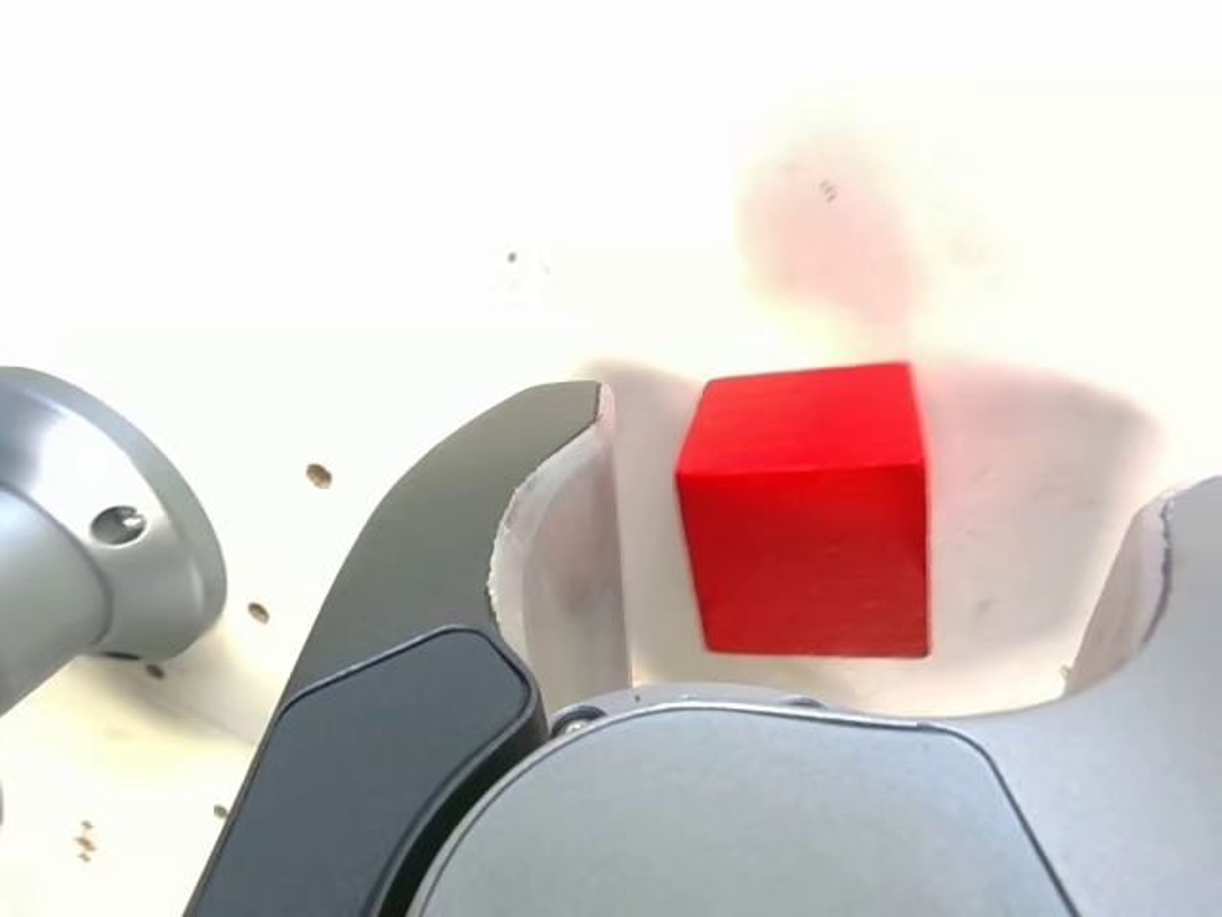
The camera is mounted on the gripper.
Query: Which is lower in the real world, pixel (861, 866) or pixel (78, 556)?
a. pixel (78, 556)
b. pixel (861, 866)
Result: a
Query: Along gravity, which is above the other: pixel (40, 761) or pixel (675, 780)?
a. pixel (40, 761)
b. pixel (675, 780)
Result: b
